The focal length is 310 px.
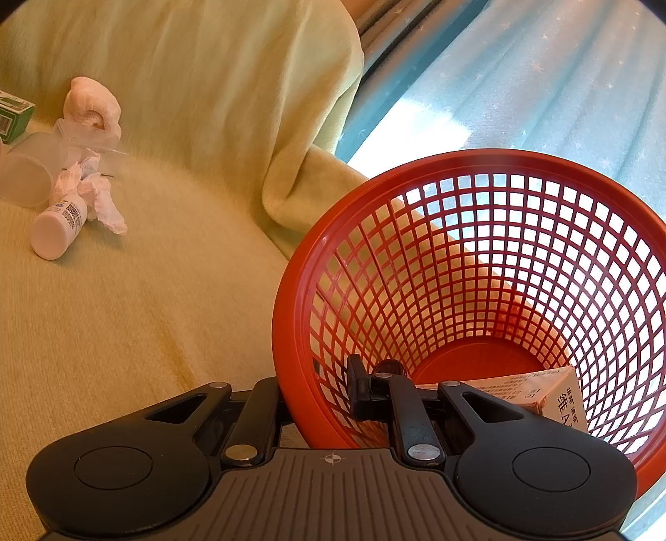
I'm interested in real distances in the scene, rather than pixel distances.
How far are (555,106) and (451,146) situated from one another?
0.227m

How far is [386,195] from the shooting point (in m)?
0.143

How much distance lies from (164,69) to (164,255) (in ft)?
0.815

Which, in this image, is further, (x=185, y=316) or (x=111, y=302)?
(x=185, y=316)

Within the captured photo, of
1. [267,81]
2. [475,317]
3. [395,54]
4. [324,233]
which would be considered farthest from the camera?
[395,54]

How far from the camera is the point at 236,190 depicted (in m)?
0.470

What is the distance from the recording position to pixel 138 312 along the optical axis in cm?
20.1

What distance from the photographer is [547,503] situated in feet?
0.117

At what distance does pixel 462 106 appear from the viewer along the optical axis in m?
0.465

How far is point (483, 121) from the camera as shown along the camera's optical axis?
436 mm

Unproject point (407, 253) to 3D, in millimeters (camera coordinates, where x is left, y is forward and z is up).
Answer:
(-41, 170, 21)

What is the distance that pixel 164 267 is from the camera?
0.264 metres

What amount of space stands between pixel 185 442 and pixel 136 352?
0.496 ft

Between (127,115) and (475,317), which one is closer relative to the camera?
(475,317)

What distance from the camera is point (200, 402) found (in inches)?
3.05

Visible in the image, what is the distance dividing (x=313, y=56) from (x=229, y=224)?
29.1 cm

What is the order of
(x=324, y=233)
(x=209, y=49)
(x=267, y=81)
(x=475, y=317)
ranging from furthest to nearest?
(x=267, y=81)
(x=209, y=49)
(x=475, y=317)
(x=324, y=233)

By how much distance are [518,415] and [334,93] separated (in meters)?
0.498

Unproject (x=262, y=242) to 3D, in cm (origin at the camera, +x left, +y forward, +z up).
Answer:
(11.0, 48.1, 7.6)

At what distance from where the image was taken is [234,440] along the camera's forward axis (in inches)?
2.37

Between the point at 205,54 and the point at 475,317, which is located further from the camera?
the point at 205,54

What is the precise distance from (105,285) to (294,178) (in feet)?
1.121

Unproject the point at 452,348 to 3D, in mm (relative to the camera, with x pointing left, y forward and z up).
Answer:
(-77, 190, -37)
